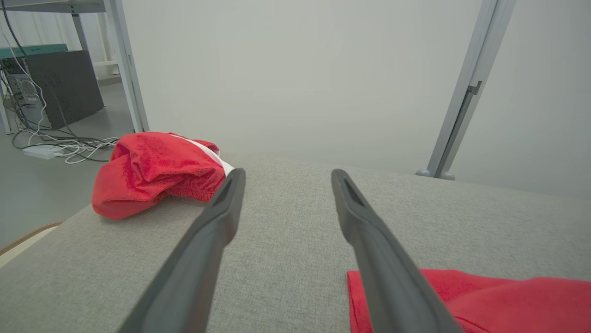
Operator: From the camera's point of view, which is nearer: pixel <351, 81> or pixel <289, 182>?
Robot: Pixel <289, 182>.
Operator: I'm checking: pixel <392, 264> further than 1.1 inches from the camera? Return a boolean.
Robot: True
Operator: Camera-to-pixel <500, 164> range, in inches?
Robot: 24.4 inches.
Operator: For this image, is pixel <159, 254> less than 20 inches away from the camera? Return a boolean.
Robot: True
